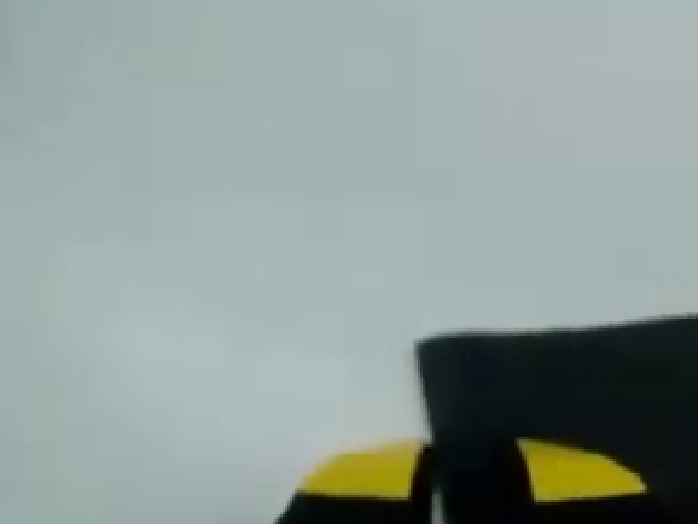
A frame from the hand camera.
### How far from the camera would you say the spot at pixel [220, 452] is?
approximately 129 millimeters

### How far from the camera would you say the spot at pixel [230, 382] is?
approximately 143 millimeters

### How far from the camera would you say the spot at pixel [493, 175] is?
approximately 190 millimeters

